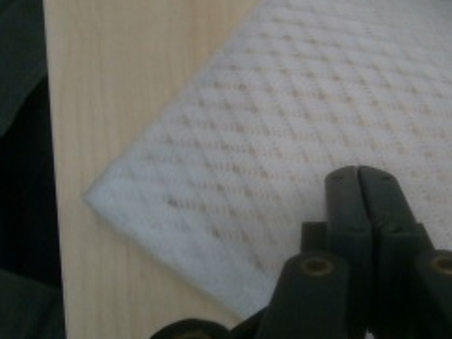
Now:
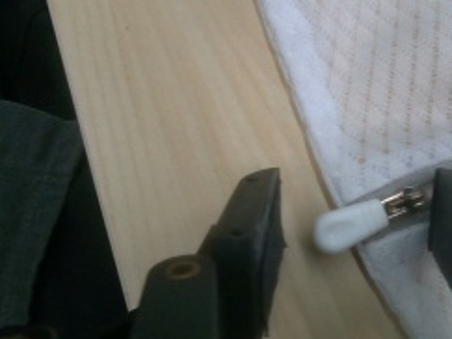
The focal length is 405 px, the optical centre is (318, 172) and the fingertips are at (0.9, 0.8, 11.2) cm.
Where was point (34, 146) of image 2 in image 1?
[26, 326]
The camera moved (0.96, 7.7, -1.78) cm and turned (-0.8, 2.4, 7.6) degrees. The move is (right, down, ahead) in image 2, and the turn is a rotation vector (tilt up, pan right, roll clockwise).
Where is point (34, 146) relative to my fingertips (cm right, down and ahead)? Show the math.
Match in image 1: (26, 326)
Lens distortion: small
Without the rotation = (26, 326) rotated by (0.8, -2.4, -7.6) degrees = (25, 363)
Shift in y = 363 − 146 = 217 px
Pixels from centre = 363 − 172 = 191 px
Depth = (focal length × move down − pixels from centre × move ahead) ÷ shift = (405 × 7.7 − 191 × (-1.78)) ÷ 217 = (3118.5 − (-339.98)) ÷ 217 = 3458.48 ÷ 217 = 15.9 cm
Right of the camera ≈ -11.3 cm
Down from the camera ≈ -1.0 cm
Offset = (right, down, depth) − fingertips = (-11.3, -1.0, 15.9) − (0.9, 0.8, 11.2) = (-12.2, -1.8, 4.7) cm
Between the fingers? no
